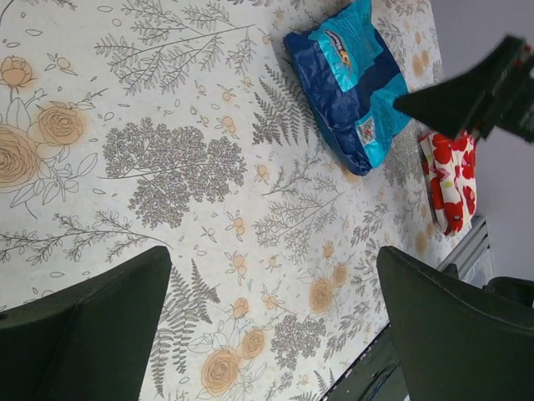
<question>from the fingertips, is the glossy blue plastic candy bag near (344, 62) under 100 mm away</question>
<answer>No.</answer>
